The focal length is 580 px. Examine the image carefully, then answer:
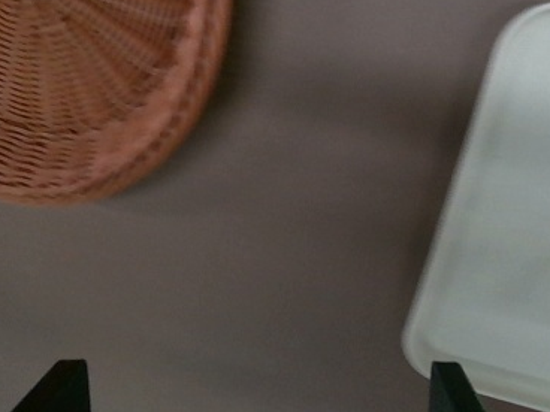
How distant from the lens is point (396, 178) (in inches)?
14.67

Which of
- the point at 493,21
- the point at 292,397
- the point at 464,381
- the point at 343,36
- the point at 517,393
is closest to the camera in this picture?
the point at 464,381

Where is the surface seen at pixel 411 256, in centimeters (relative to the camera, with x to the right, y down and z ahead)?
(9.3, 3.4, 39.0)

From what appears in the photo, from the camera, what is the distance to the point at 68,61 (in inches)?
15.17

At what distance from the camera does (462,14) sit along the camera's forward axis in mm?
326

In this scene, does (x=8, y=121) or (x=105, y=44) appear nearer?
(x=105, y=44)

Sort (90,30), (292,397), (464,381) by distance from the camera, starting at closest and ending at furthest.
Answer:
(464,381)
(90,30)
(292,397)

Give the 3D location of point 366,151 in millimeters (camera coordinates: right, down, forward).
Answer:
(60, -35, 371)

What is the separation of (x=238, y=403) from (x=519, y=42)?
0.342 meters

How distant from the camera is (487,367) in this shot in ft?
1.330

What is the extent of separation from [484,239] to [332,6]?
0.583ft

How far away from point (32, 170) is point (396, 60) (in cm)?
24.7

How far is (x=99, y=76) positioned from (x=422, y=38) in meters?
0.209

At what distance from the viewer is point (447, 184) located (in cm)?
36.6

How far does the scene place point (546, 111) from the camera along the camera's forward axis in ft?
1.092

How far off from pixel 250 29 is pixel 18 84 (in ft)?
0.546

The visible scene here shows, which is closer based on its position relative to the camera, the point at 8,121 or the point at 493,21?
the point at 493,21

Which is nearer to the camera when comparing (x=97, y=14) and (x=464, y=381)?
(x=464, y=381)

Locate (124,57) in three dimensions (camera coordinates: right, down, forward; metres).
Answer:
(-0.096, -0.096, 0.375)

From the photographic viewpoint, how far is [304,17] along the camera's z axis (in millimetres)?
348

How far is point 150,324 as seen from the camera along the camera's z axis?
46.8 cm

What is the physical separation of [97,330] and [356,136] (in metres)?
0.270

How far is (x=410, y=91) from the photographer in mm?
350
